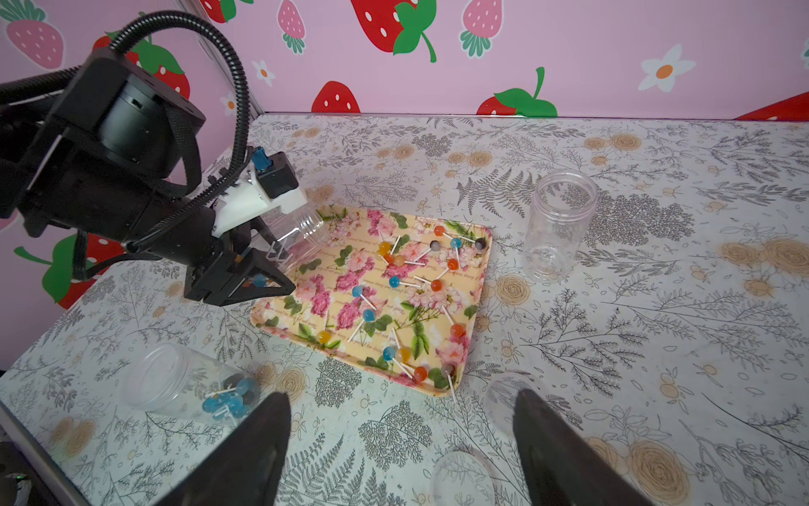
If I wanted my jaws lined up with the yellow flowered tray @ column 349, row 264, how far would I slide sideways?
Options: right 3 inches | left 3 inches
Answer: left 3 inches
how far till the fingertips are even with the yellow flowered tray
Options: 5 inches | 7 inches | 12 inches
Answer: 12 inches
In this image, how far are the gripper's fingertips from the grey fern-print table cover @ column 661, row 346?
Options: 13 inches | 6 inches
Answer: 13 inches
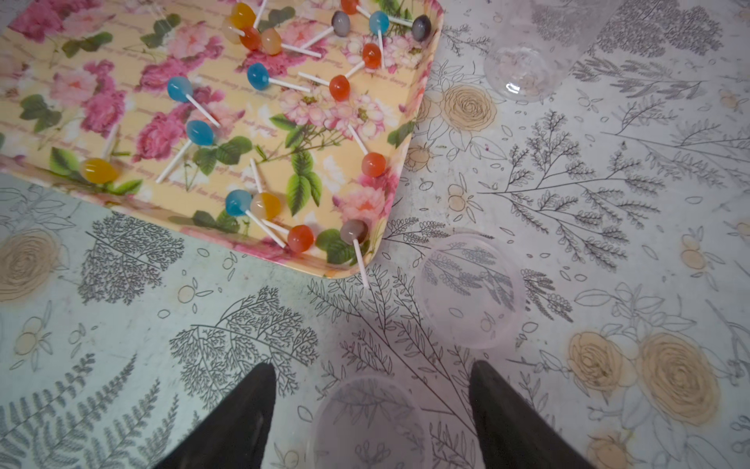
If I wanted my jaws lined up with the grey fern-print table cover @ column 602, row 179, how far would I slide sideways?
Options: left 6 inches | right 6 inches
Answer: right 6 inches
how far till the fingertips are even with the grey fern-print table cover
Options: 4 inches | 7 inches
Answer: 4 inches
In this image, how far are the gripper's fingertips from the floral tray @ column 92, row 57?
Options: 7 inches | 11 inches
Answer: 11 inches
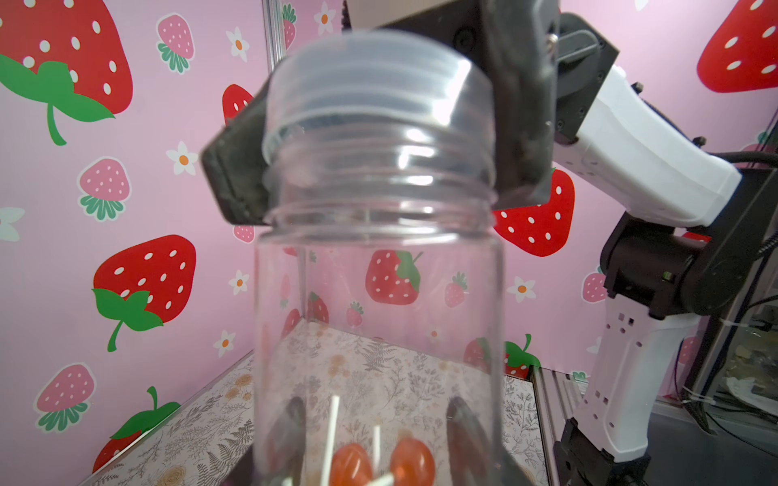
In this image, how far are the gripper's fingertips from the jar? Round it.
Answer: 2 inches
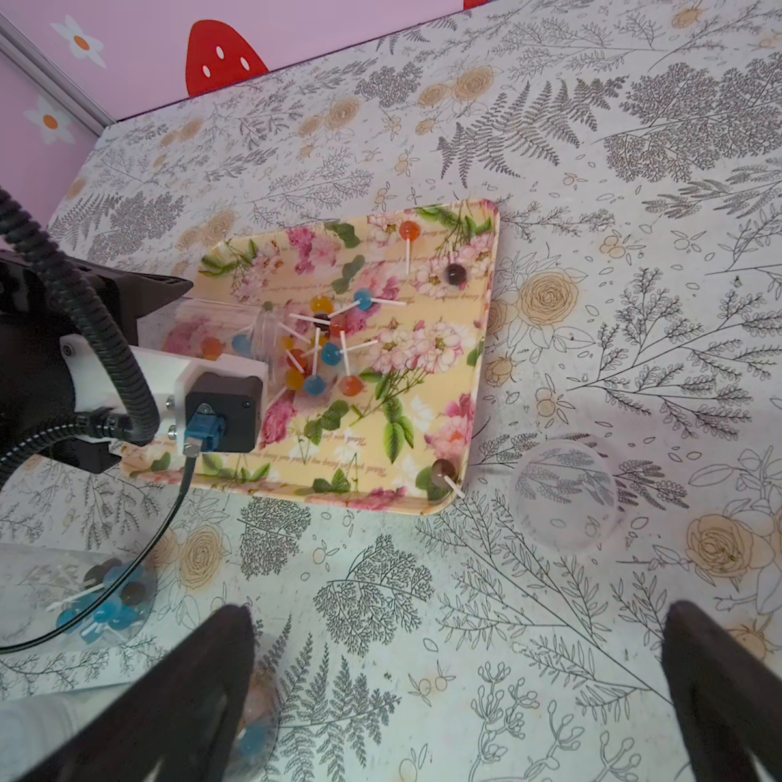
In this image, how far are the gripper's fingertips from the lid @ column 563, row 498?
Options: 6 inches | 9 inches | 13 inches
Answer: 6 inches
